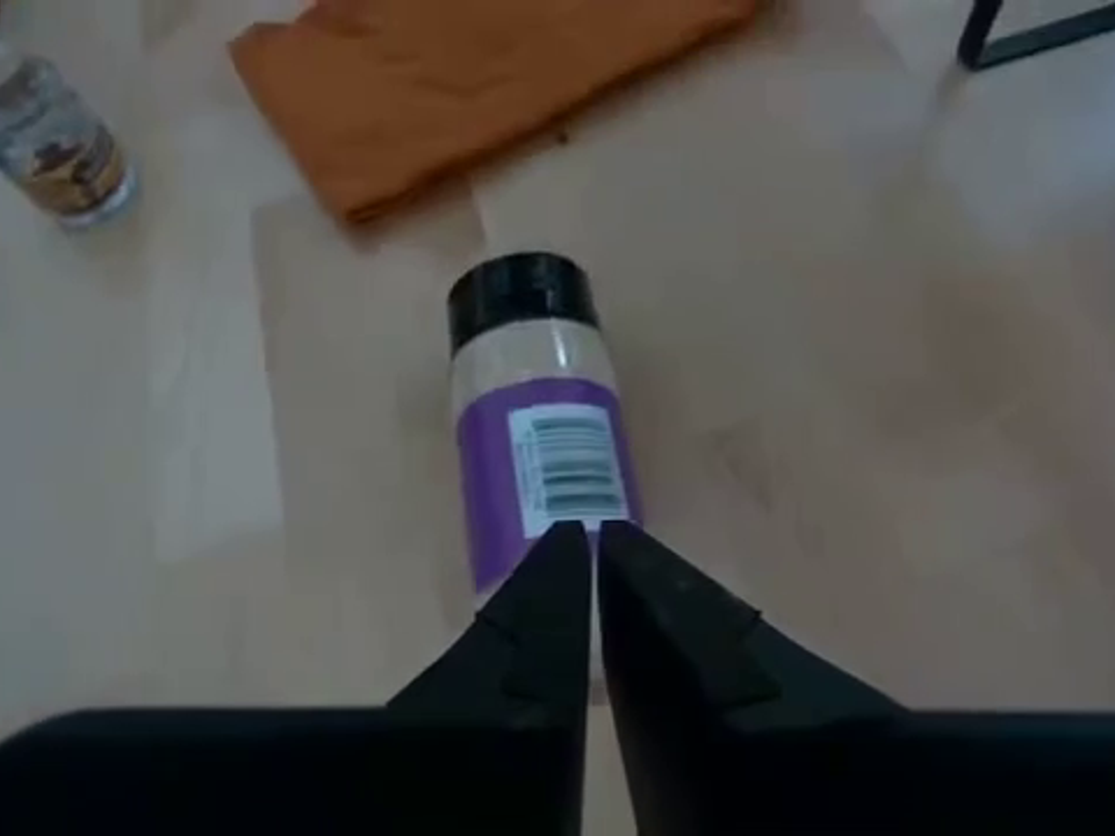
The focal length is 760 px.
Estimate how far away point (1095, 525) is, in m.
0.20
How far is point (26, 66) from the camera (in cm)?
26.4
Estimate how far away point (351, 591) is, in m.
0.22
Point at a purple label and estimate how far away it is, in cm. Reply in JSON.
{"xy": [542, 437], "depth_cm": 18.8}
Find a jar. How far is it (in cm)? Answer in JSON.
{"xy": [45, 140], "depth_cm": 27.5}
